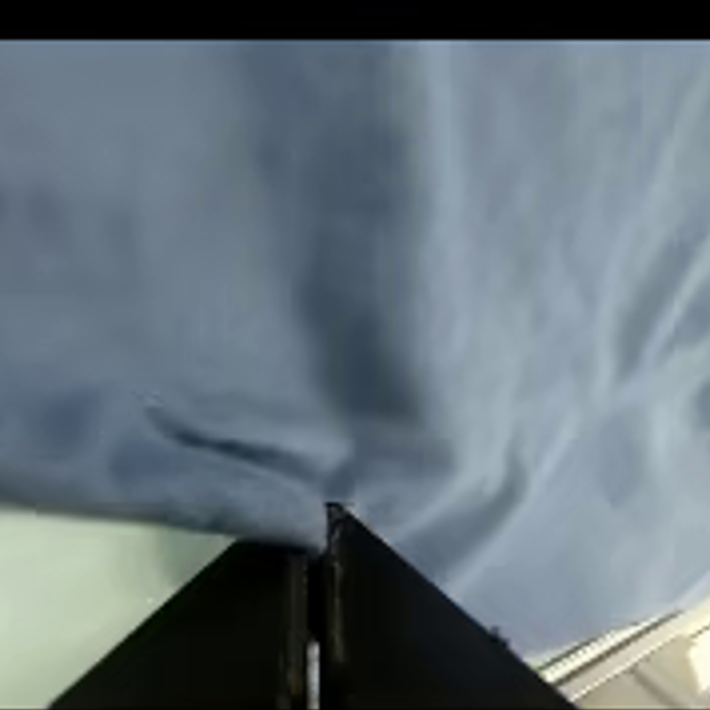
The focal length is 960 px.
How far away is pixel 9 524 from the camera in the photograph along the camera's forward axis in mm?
152

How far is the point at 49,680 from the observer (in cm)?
17.4

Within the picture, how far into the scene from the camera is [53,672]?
173mm

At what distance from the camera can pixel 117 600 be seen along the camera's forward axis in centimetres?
17.6
